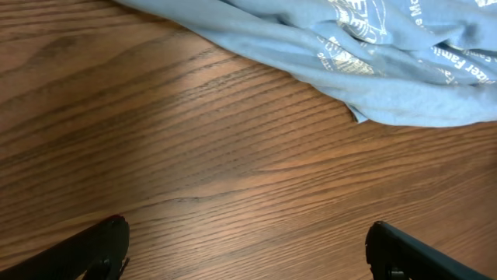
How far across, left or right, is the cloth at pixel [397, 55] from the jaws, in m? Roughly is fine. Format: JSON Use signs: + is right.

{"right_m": 0.13}

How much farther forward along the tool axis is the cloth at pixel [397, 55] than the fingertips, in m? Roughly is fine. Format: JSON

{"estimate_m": 0.16}

